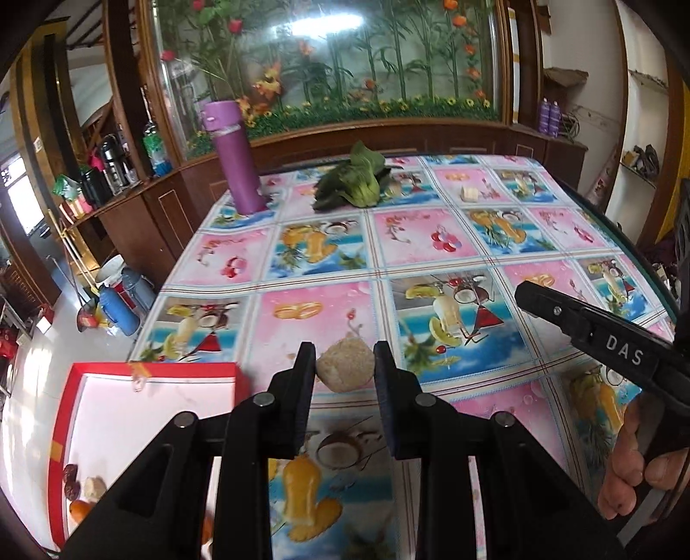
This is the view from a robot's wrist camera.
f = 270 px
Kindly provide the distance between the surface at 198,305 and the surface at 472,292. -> around 12.7 in
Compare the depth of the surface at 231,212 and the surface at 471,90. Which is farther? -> the surface at 471,90
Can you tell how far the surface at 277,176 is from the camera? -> around 23.0 in
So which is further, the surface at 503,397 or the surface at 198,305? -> the surface at 198,305
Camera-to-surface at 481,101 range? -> around 40.8 in
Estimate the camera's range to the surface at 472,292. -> around 10.4 in
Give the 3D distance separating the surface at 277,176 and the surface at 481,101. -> around 48.1 in
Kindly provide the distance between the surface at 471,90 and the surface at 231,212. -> around 53.8 in
